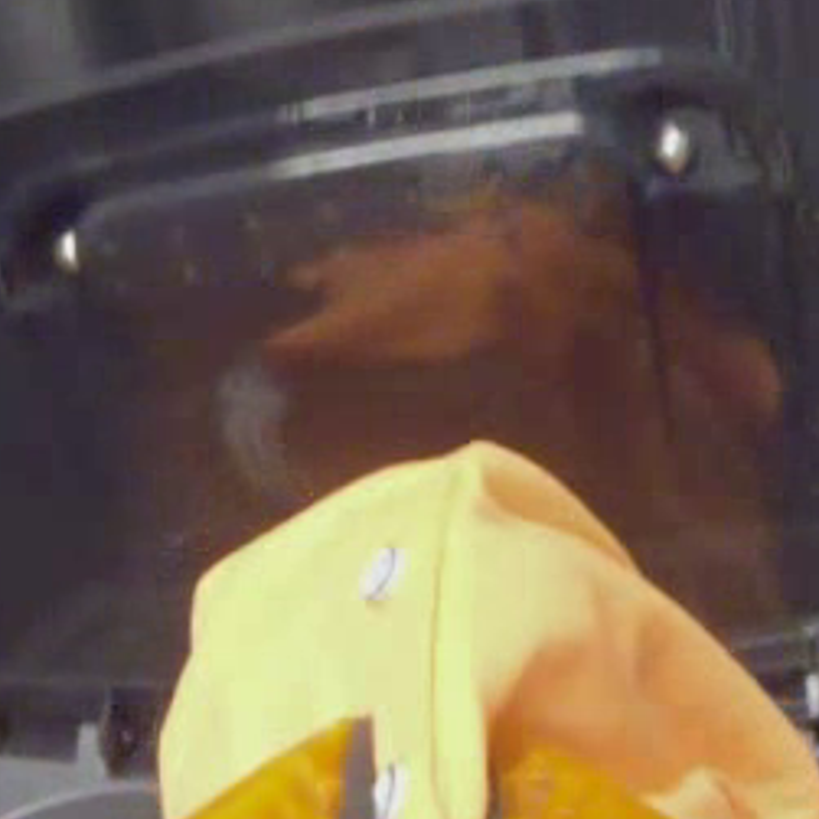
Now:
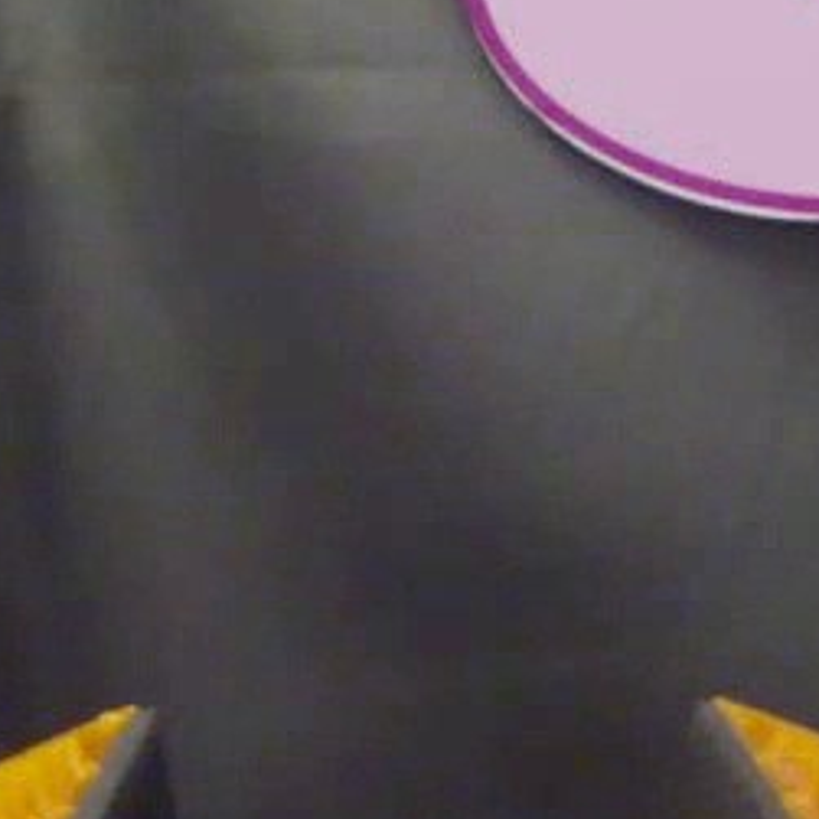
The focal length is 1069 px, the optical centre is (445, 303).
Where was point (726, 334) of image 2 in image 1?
out of view
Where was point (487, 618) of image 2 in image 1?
hidden
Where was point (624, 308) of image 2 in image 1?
out of view
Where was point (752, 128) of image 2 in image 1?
out of view
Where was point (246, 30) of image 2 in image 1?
out of view
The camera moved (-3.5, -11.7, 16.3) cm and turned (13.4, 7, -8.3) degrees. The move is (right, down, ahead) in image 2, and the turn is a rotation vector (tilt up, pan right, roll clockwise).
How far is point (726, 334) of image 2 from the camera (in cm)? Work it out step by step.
Match in image 1: out of view, so can't triangulate
Estimated depth: about 32.6 cm
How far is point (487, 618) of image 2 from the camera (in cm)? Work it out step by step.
Match in image 1: hidden, so can't triangulate
Estimated depth: about 35.1 cm
